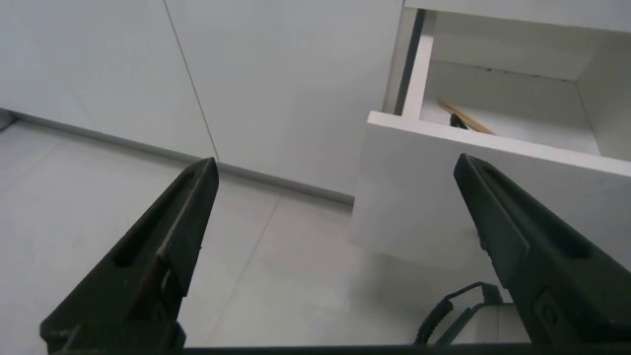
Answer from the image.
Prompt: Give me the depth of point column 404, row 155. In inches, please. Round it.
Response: 12 in

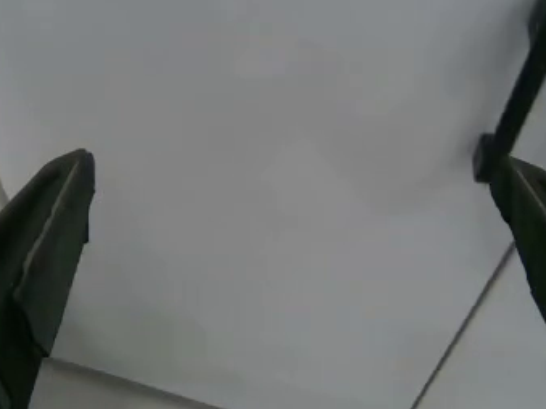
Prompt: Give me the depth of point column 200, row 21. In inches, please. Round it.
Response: 11 in

